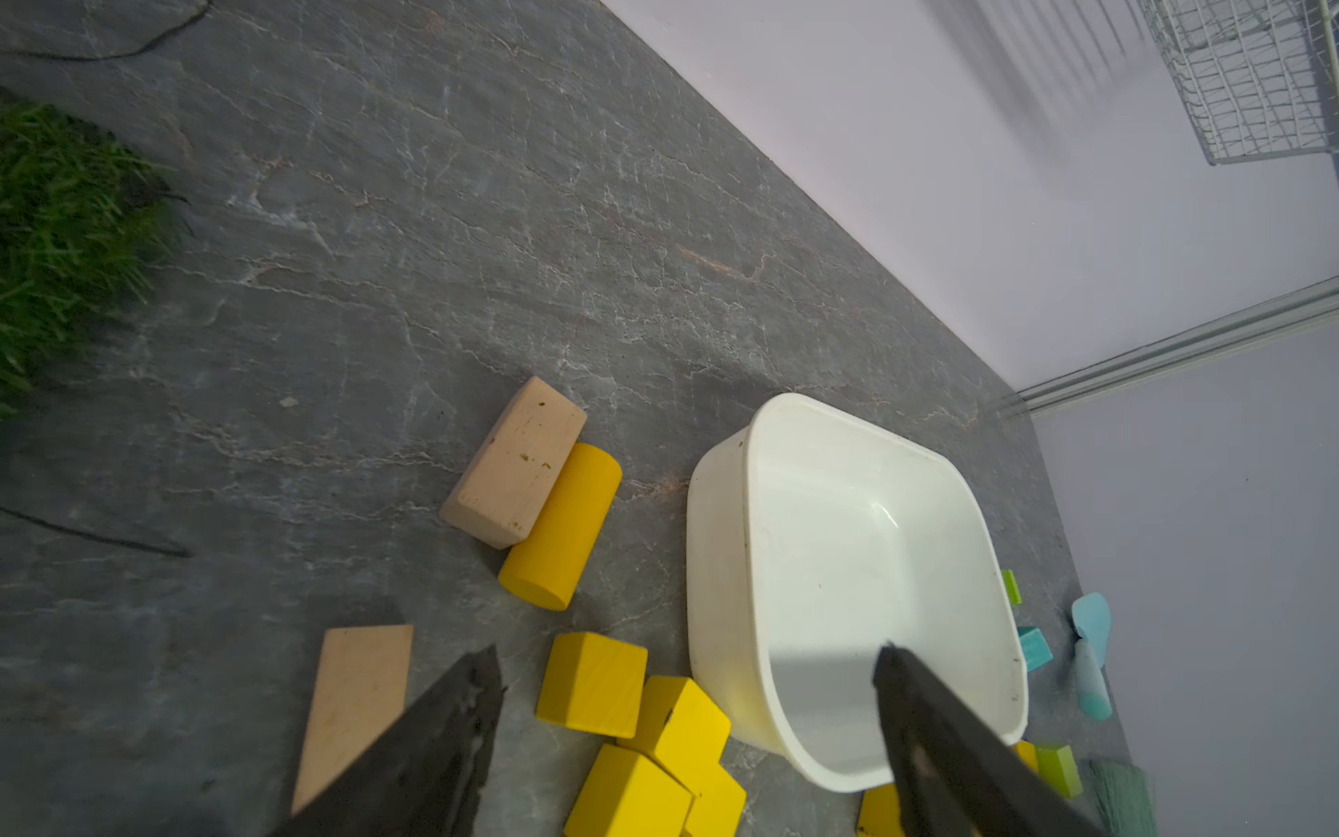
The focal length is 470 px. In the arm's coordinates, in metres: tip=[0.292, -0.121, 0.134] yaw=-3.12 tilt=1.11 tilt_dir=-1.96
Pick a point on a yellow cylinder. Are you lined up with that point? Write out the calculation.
Yellow cylinder: pixel (563, 524)
Going straight down, the gripper lands at: (478, 681)
Offset right in the picture ≈ 0.014 m
Offset up in the picture ≈ 0.052 m
Picture right, in the arm's axes = (cos(yaw), sin(yaw)) = (cos(-3.12), sin(-3.12)) = (-1.000, -0.022)
Picture up, in the arm's axes = (-sin(yaw), cos(yaw)) = (0.022, -1.000)
Move = offset right · picture right + offset up · picture up = 0.014 · (-1.000, -0.022) + 0.052 · (0.022, -1.000) = (-0.013, -0.052) m
New position = tip + move = (0.292, -0.121) + (-0.013, -0.052) = (0.279, -0.173) m
Distance to move = √((-0.013)² + (-0.052)²) = 0.054 m
Lined up (within 0.02 m)? 0.054 ≥ 0.02, so no
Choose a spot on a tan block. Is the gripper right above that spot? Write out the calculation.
Tan block: pixel (518, 462)
Going straight down, the gripper lands at: (478, 681)
Offset right in the picture ≈ -0.008 m (as if seen from straight overhead; perspective puts the point's pixel right of the landing spot)
Offset up in the picture ≈ 0.070 m
Picture right, in the arm's axes = (cos(yaw), sin(yaw)) = (cos(-3.12), sin(-3.12)) = (-1.000, -0.022)
Picture up, in the arm's axes = (-sin(yaw), cos(yaw)) = (0.022, -1.000)
Move = offset right · picture right + offset up · picture up = -0.008 · (-1.000, -0.022) + 0.070 · (0.022, -1.000) = (0.010, -0.070) m
New position = tip + move = (0.292, -0.121) + (0.010, -0.070) = (0.302, -0.191) m
Distance to move = √(0.010² + (-0.070)²) = 0.071 m
Lined up (within 0.02 m)? 0.071 ≥ 0.02, so no
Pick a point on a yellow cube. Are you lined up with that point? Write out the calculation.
Yellow cube: pixel (590, 685)
Going straight down, the gripper lands at: (478, 681)
Offset right in the picture ≈ 0.031 m
Offset up in the picture ≈ -0.002 m
Picture right, in the arm's axes = (cos(yaw), sin(yaw)) = (cos(-3.12), sin(-3.12)) = (-1.000, -0.022)
Picture up, in the arm's axes = (-sin(yaw), cos(yaw)) = (0.022, -1.000)
Move = offset right · picture right + offset up · picture up = 0.031 · (-1.000, -0.022) + (-0.002) · (0.022, -1.000) = (-0.031, 0.001) m
New position = tip + move = (0.292, -0.121) + (-0.031, 0.001) = (0.261, -0.120) m
Distance to move = √((-0.031)² + 0.001²) = 0.031 m
Lined up (within 0.02 m)? 0.031 ≥ 0.02, so no
